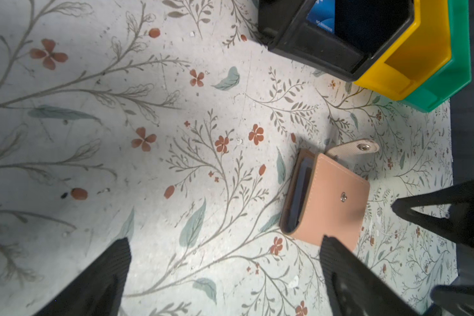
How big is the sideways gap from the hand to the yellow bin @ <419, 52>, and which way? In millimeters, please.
right: 234
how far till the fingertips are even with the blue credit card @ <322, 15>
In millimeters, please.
170
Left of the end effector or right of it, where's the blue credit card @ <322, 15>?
right
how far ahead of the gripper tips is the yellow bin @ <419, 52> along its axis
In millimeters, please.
207
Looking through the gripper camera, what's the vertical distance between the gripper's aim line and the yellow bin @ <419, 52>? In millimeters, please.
up: 44
